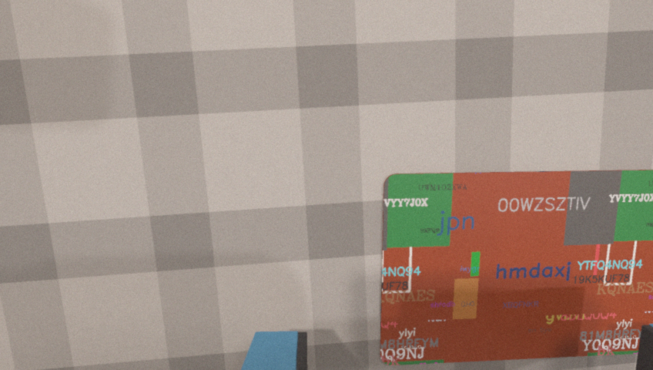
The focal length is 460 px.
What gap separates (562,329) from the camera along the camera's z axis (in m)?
0.129

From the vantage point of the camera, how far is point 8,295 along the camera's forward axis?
0.381 ft

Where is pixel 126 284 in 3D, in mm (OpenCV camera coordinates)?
(-52, 26, 118)

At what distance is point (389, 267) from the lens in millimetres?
122

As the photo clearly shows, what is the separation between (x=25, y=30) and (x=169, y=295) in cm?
7.2

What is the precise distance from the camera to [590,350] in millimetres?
131

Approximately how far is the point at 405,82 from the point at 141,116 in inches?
2.57

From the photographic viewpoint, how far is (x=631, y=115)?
0.120 metres

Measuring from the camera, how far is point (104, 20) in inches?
4.17

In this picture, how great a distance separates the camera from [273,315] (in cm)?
12.3

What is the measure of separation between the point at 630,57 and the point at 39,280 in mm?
161

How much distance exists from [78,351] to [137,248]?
33 mm

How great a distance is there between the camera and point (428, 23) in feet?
0.366

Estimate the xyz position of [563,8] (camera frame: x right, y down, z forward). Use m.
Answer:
(0.059, -0.044, 0.113)
